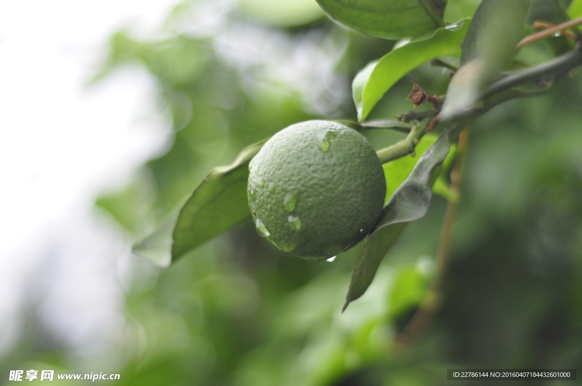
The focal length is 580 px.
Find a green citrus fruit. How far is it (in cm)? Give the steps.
Location: (316, 189)
Edges: (268, 239), (364, 138)
Apparent size = sqrt((364 - 268)^2 + (239 - 138)^2) = 139 px
True size: about 4.4 cm
Depth = focal length * true size / apparent size = 580 * 4.4 / 139 = 18.4 cm
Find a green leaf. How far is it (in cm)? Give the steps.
Location: (400, 214)
Edges: (342, 310), (456, 125)
Apparent size = sqrt((456 - 342)^2 + (310 - 125)^2) = 217 px
True size: about 6.6 cm
Depth = focal length * true size / apparent size = 580 * 6.6 / 217 = 17.6 cm
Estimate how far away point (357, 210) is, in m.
0.181
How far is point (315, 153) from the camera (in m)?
0.183
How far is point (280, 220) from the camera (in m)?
0.182
